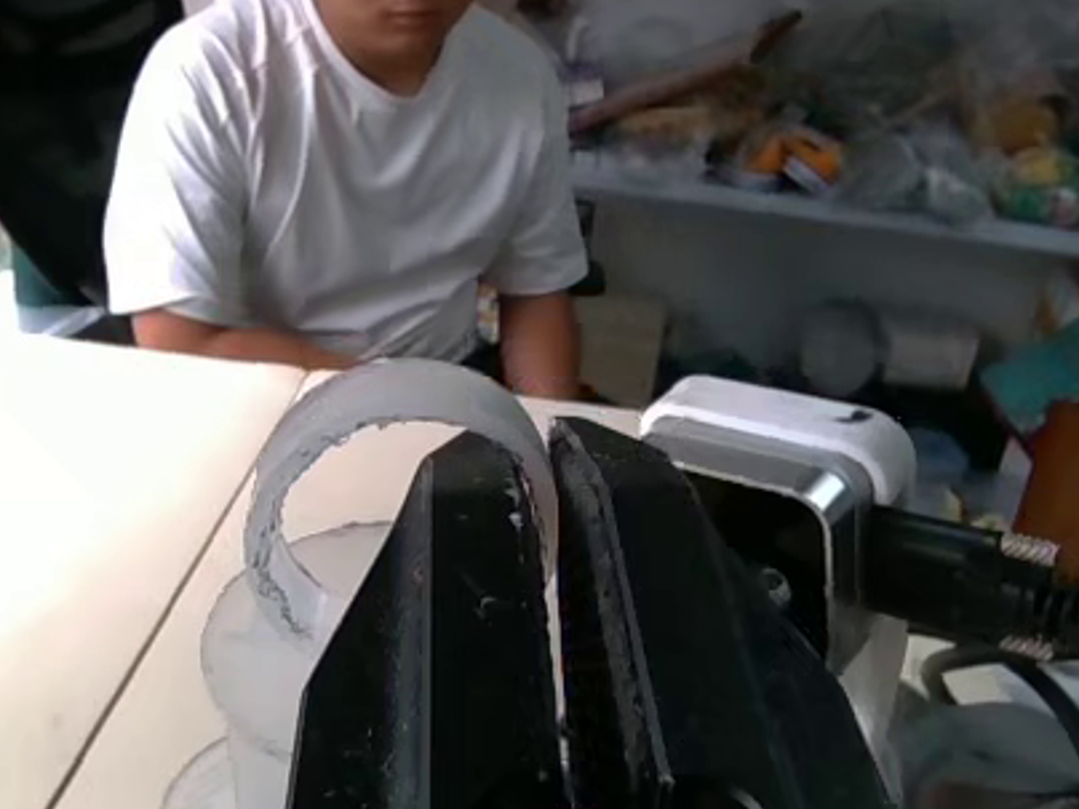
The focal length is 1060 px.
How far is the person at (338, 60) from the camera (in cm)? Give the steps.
Physical size ≈ 39.9 cm
Edges: (152, 52), (553, 70)
Apparent size = √((553 − 152)² + (70 − 52)²) = 401 px
Depth = focal length × physical size ÷ apparent size = 1060 × 39.9 ÷ 401 = 105.5 cm
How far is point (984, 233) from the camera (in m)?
1.41
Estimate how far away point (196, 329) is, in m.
0.96
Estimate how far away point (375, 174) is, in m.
0.99
